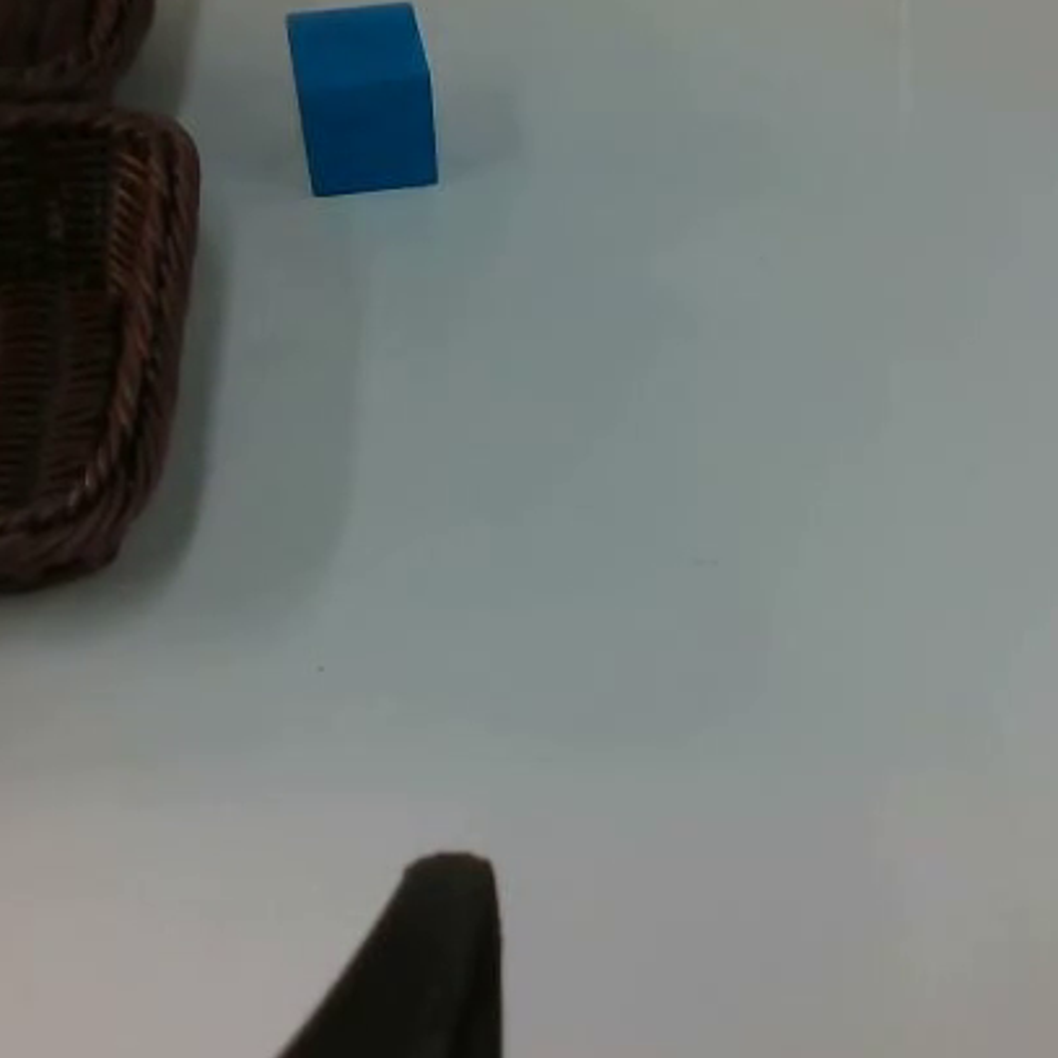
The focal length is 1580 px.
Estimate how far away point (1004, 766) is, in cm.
44.8
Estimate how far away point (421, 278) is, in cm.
58.1
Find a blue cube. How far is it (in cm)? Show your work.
Location: (356, 58)
Edge pixels: (354, 9), (374, 190)
Size in pixels = √((374 - 354)² + (190 - 9)²) = 182 px
Actual size ≈ 6.7 cm
Depth = focal length · actual size / size in pixels = 1580 · 6.7 / 182 = 58.2 cm
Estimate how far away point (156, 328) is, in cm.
47.2
